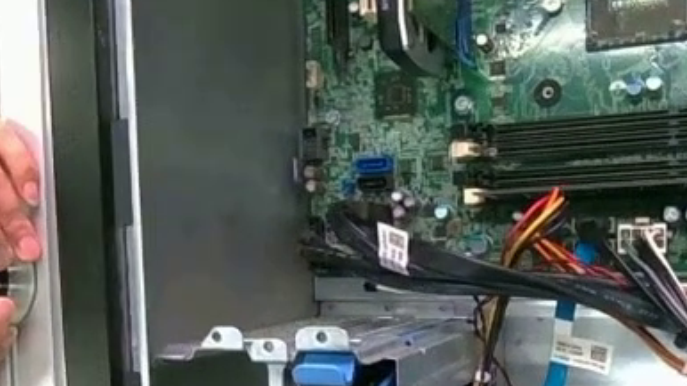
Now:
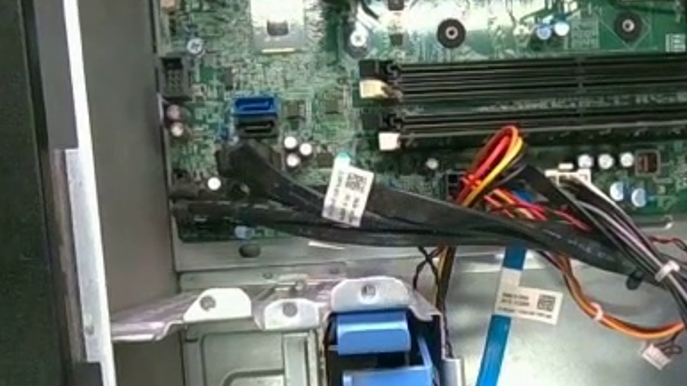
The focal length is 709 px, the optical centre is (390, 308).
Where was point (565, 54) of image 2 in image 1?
[661, 106]
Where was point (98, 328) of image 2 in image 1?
[140, 347]
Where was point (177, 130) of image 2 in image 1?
[310, 187]
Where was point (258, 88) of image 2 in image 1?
[380, 149]
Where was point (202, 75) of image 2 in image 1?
[336, 140]
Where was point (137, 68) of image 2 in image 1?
[274, 141]
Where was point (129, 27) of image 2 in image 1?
[265, 111]
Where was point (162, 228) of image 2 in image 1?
[297, 265]
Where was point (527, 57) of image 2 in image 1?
[621, 112]
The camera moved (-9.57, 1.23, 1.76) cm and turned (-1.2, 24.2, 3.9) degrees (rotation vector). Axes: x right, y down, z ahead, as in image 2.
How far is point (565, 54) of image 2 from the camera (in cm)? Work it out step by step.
Match in image 1: (661, 106)
Lens distortion: small
Without the rotation = (661, 106) rotated by (1.2, -24.2, -3.9) degrees = (336, 95)
Shift in x = 336 - 565 = -229 px
Pixels from centre = 336 - 390 = -54 px
Depth = (focal length · move right - pixels from centre · move ahead) / shift = (709 · (-9.57) - (-54) · 1.76) / (-229) = (-6785.13 - (-95.04)) / (-229) = -6690.09 / (-229) = 29.2 cm
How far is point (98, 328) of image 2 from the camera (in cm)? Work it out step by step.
Match in image 1: (140, 347)
Lens distortion: small
Without the rotation = (140, 347) rotated by (1.2, -24.2, -3.9) degrees = (-280, 376)
Shift in x = -280 - 98 = -378 px
Pixels from centre = -280 - 390 = -670 px
Depth = (focal length · move right - pixels from centre · move ahead) / shift = (709 · (-9.57) - (-670) · 1.76) / (-378) = (-6785.13 - (-1179.2)) / (-378) = -5605.93 / (-378) = 14.8 cm
